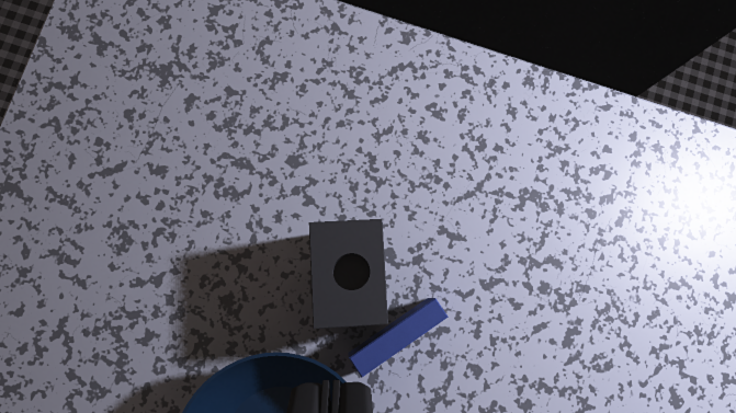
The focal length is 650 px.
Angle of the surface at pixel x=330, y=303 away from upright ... 90°
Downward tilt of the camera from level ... 82°
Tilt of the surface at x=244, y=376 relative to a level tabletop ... 54°
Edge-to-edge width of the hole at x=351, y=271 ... 1 in
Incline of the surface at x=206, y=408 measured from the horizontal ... 57°
